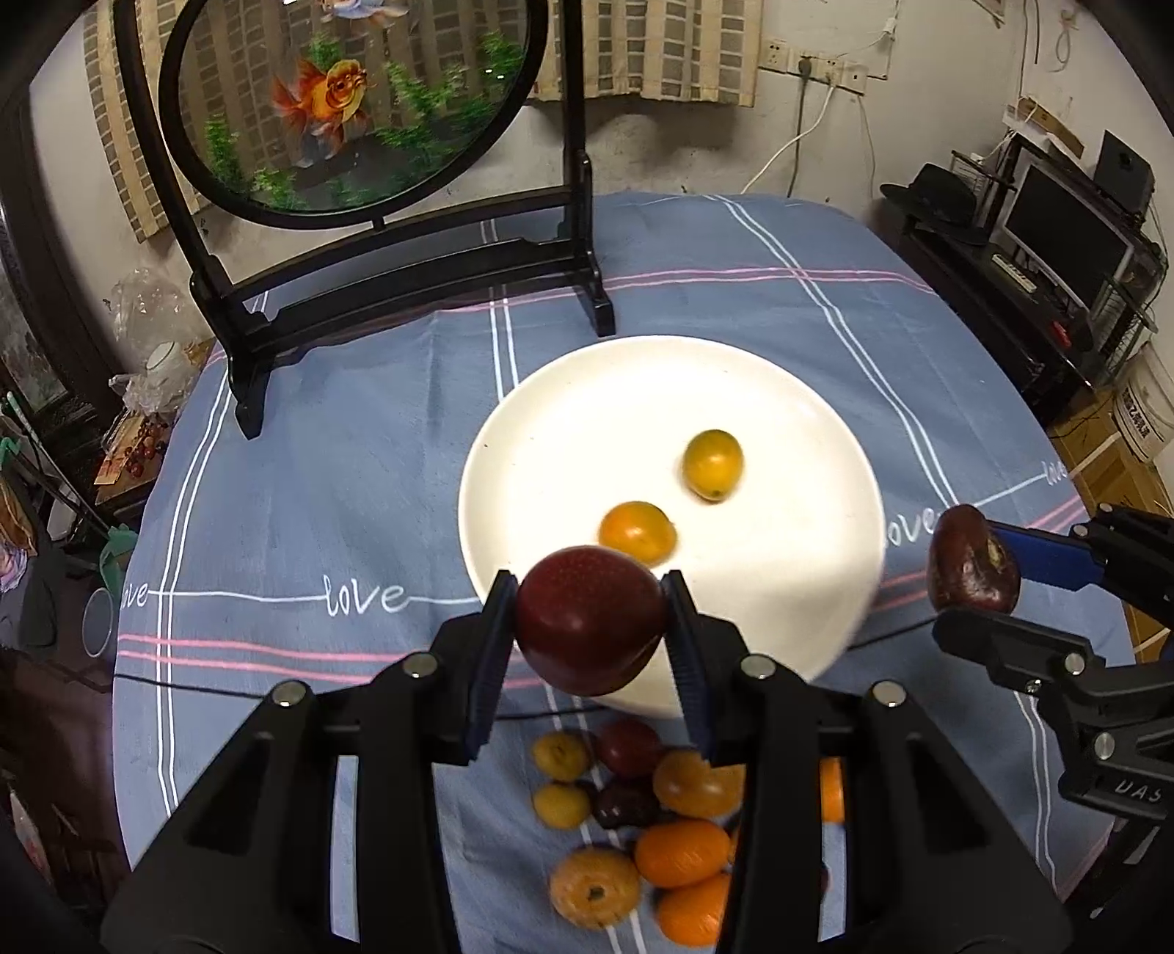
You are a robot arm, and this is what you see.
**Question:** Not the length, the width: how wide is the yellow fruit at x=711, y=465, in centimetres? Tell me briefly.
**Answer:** Probably around 3.7 centimetres.

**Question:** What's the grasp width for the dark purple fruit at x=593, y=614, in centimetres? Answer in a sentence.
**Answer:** I'd put it at 3.5 centimetres.

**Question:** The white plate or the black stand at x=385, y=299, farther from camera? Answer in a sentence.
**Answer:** The black stand is more distant.

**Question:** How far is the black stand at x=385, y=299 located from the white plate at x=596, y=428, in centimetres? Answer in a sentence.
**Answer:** That's roughly 23.7 centimetres.

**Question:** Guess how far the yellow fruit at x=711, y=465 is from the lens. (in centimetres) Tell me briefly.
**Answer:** 25.6 centimetres.

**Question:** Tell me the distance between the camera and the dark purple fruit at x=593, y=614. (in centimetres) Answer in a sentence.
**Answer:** I'd say 9.5 centimetres.

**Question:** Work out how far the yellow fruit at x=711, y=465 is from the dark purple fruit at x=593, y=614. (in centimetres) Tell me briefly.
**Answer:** roughly 17.9 centimetres

